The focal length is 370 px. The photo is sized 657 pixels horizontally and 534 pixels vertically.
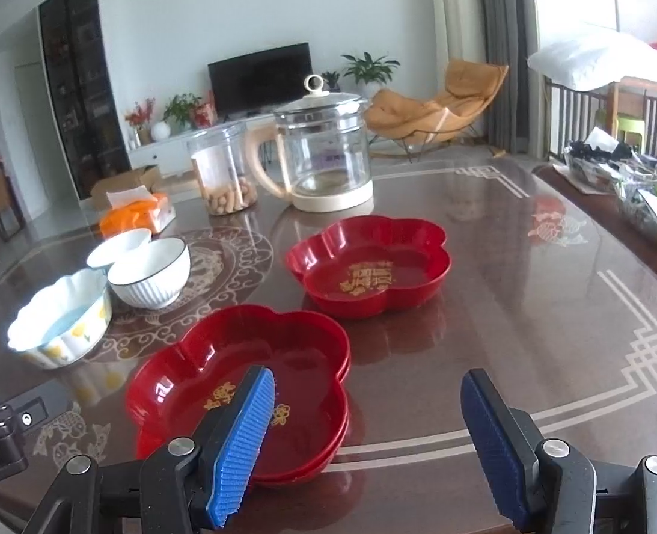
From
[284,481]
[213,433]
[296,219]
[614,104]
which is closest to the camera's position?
[213,433]

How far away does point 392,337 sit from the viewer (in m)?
0.333

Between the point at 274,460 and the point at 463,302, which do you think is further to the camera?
the point at 463,302

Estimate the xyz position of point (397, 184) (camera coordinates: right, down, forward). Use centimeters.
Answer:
(12.8, -15.5, 67.5)

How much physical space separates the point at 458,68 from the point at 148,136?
8.733ft

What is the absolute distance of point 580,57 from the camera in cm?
123.8

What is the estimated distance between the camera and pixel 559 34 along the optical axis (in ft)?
5.635

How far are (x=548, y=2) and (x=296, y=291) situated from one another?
2533 millimetres

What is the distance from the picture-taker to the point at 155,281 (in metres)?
0.393

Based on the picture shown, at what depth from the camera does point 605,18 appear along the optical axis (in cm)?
160.6

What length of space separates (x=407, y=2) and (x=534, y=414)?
3.175 metres

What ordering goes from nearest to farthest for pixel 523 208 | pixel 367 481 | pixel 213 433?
pixel 213 433 < pixel 367 481 < pixel 523 208

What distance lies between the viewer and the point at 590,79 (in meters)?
1.220

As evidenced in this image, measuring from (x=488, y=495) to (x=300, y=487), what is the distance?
0.126 m

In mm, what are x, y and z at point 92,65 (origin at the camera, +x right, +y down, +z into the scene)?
(-2236, -1859, 2565)

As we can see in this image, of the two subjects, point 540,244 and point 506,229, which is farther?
point 506,229

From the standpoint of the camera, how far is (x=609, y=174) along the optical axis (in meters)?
0.654

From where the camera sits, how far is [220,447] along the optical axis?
0.075 m

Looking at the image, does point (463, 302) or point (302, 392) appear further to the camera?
point (463, 302)

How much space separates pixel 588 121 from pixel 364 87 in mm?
1749

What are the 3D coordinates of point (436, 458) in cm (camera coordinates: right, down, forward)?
(7.1, 13.1, 22.1)

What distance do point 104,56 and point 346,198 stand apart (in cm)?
337.5

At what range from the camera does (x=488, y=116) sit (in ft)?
8.026
